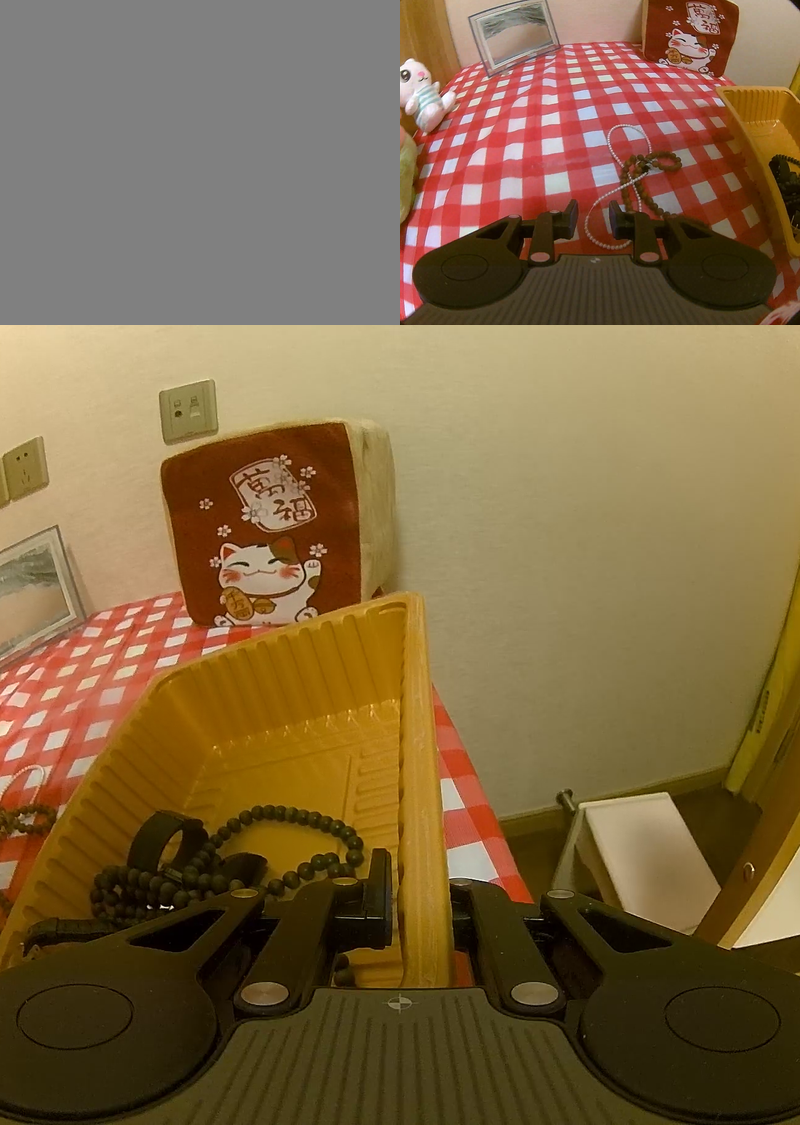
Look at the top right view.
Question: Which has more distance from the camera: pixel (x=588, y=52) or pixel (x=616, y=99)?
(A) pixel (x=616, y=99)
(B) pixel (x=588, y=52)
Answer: (B)

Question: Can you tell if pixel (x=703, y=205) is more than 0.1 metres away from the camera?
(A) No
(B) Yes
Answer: (B)

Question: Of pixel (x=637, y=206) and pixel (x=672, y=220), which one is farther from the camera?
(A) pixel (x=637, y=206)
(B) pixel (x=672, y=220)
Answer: (A)

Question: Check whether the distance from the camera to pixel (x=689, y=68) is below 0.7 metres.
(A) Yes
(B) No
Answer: (A)

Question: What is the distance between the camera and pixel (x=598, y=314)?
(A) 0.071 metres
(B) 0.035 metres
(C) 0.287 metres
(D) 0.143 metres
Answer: (B)

